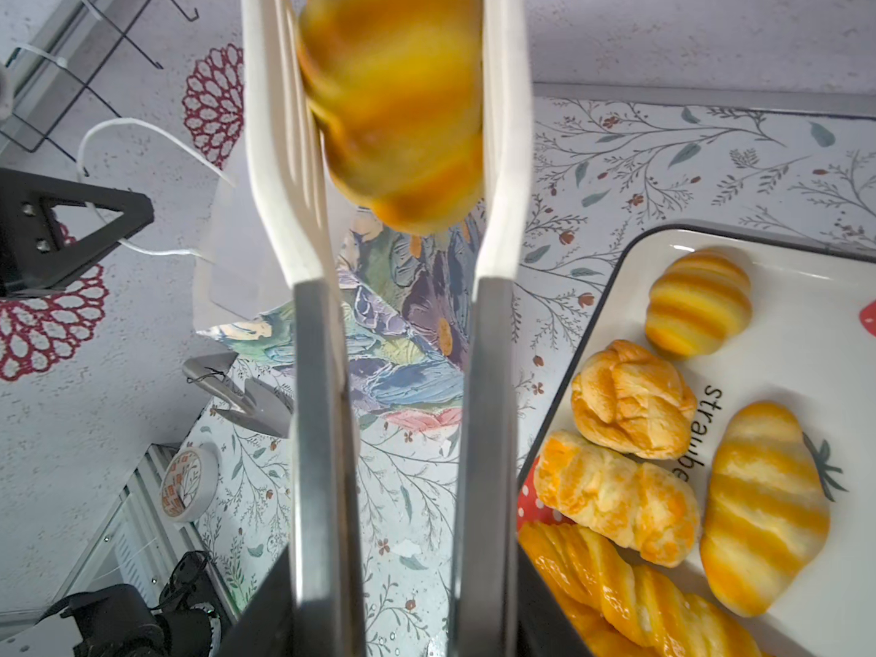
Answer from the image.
Q: How much left-right adjustment before the fingers are lined up with the strawberry-print tray @ (871, 462)?
A: right by 312 mm
Q: How much left-right adjustment before the fingers are lined up with the striped croissant @ (394, 92)?
A: left by 1 mm
Q: The striped croissant @ (394, 92) — depth?
A: ~95 mm
